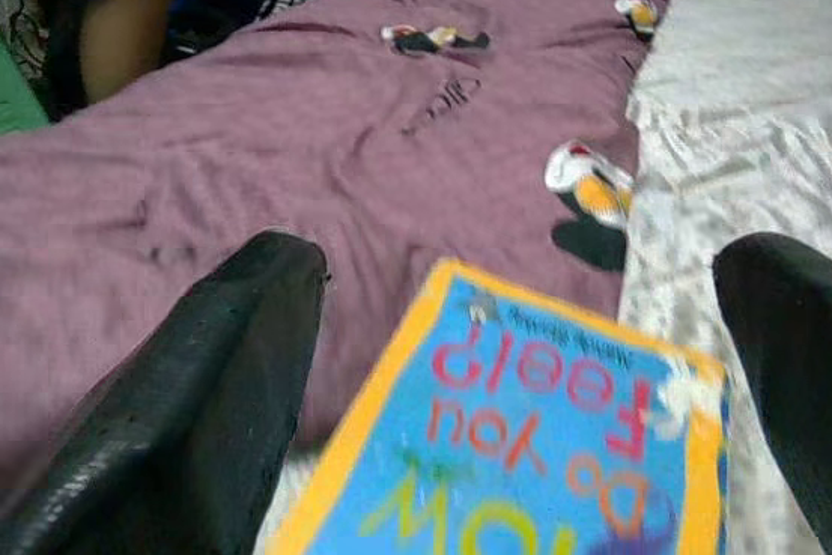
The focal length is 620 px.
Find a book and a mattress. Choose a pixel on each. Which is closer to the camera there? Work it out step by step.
Book: pixel (527, 441), depth ≈ 27.0 cm
Mattress: pixel (793, 107), depth ≈ 67.5 cm
Compare the depths: 27.0 < 67.5
Closer: book
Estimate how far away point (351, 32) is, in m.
0.71
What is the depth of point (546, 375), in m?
0.30
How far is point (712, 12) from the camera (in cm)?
96.9
